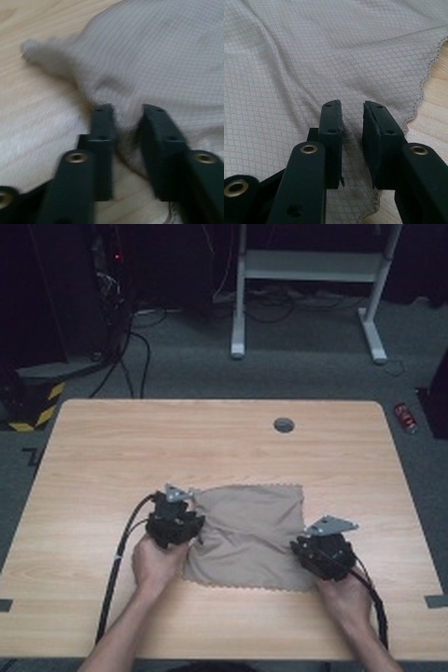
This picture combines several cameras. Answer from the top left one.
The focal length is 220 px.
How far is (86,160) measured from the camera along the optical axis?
69mm

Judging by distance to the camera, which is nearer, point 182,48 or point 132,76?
point 132,76

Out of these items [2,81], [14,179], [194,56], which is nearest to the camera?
[14,179]

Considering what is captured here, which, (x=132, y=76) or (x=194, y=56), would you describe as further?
(x=194, y=56)

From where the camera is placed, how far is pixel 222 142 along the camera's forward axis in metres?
0.104

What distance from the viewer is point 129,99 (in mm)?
113

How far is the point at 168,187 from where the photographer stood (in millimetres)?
75

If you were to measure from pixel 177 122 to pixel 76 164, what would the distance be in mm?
58

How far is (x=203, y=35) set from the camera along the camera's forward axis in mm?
161

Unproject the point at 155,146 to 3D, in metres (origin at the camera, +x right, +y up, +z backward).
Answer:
(0.015, -0.012, -0.079)

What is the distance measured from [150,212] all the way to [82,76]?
71mm

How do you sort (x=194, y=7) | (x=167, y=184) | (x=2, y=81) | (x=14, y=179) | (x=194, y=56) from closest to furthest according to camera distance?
(x=167, y=184)
(x=14, y=179)
(x=2, y=81)
(x=194, y=56)
(x=194, y=7)

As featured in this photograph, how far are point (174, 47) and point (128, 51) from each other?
0.117ft

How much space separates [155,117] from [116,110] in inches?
0.92

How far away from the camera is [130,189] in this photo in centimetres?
10.8

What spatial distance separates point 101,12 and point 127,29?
24mm

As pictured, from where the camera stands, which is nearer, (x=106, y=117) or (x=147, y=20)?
(x=106, y=117)

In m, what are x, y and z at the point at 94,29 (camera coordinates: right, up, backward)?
(-0.011, 0.050, -0.134)

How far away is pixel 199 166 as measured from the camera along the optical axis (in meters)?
0.067

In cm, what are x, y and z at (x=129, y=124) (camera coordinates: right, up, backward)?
(0.8, -0.6, -10.1)

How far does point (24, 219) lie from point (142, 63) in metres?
0.099

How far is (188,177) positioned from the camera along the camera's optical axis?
0.221 feet

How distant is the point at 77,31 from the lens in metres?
0.146
